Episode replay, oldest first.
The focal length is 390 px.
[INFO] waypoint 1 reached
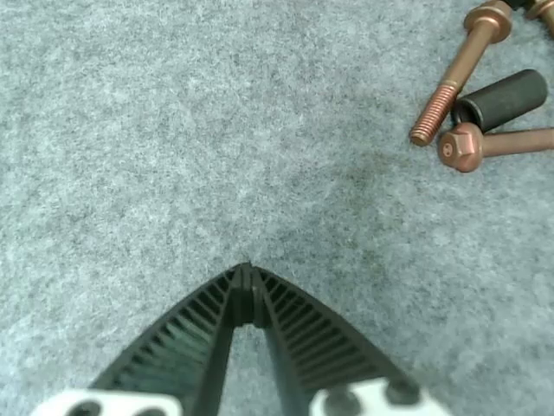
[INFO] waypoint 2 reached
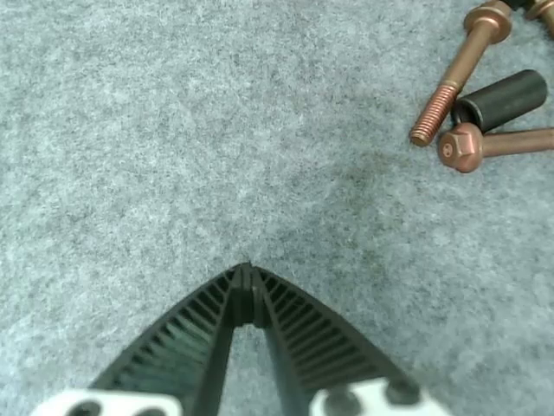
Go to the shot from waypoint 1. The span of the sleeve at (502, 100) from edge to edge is 0.017 meters.
